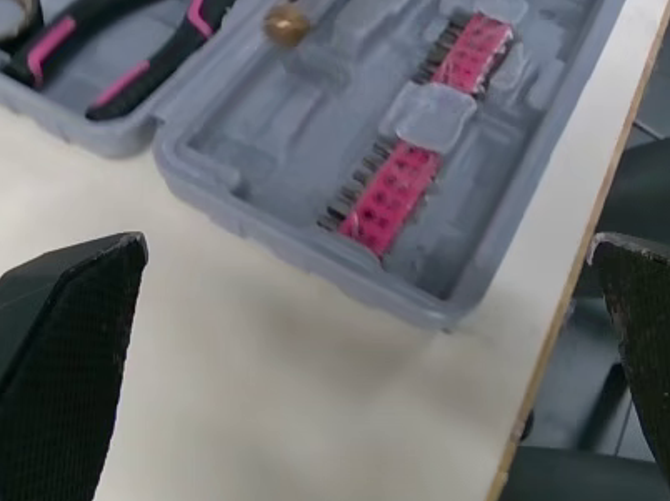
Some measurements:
> farther from camera: the spot at pixel <559, 205> or the spot at pixel <507, 403>?
the spot at pixel <559, 205>
> For my depth test, please say which of the spot at pixel <469, 69> and the pink bit rack at <390, 198> is the farther object.
the spot at pixel <469, 69>
> I'd like the distance from the camera to the spot at pixel <75, 34>. (in cm)
~24.5 cm
> The spot at pixel <484, 325> is how far from the camera? (in cm)
~21.8 cm
> checking depth order, the spot at pixel <325, 0> or the spot at pixel <74, 275> nearer the camera?
the spot at pixel <74, 275>
> Estimate, in the real 3D scene, the distance from the spot at pixel <507, 403> to the spot at pixel <325, 0>. (in cm)
~16.4 cm
> Compute the norm of the vector from the spot at pixel <469, 69> to the pink bit rack at <390, 198>. (in cm)
~7.1 cm
